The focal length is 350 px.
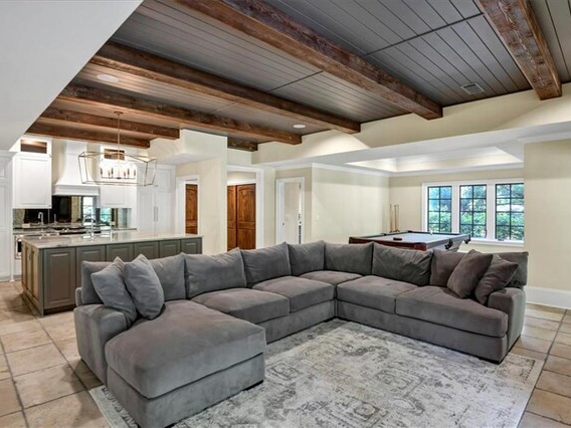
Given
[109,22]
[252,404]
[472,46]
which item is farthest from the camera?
[472,46]

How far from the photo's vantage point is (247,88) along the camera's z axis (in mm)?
4090

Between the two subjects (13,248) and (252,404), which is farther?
(13,248)

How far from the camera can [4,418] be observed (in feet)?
7.31

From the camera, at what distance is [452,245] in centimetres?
665

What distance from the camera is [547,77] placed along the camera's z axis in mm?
3391

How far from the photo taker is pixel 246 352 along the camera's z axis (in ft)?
8.13

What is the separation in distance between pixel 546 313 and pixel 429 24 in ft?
12.7

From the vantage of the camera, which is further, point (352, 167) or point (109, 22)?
point (352, 167)

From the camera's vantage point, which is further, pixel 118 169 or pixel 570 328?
pixel 118 169

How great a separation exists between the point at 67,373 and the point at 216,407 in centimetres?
142

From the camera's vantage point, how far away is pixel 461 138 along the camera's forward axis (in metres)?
4.86

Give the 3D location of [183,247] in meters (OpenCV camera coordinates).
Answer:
(-1.67, 0.55, 5.66)

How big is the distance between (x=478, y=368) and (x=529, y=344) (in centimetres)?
94

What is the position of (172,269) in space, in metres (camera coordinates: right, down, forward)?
(-1.10, 0.54, 3.36)

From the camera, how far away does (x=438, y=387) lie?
2.58 metres

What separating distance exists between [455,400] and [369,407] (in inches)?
24.9

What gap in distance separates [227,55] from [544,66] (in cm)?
291

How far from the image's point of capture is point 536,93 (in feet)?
13.2

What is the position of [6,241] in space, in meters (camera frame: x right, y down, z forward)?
(-4.89, 0.49, 6.07)

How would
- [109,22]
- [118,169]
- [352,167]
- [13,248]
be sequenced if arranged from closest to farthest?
[109,22], [118,169], [13,248], [352,167]

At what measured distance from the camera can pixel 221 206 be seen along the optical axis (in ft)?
21.5

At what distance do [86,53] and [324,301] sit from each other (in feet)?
10.5
